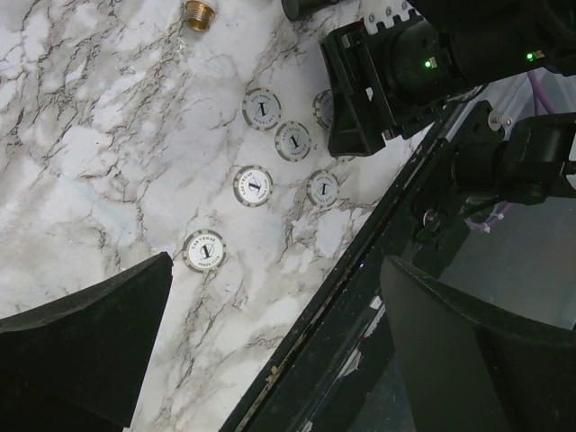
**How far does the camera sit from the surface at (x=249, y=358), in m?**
about 0.36 m

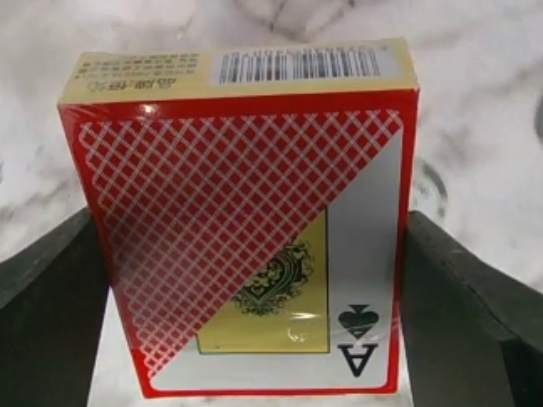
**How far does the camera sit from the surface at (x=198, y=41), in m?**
about 0.20 m

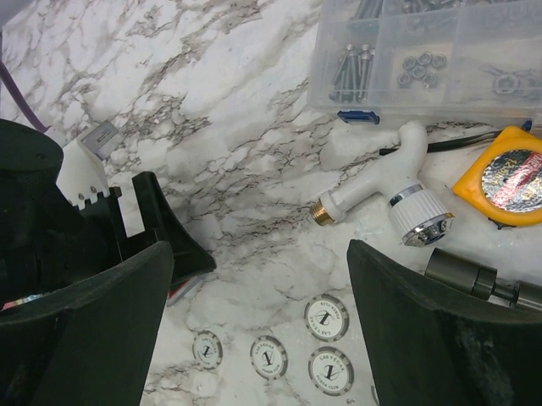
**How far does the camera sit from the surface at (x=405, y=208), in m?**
about 0.23 m

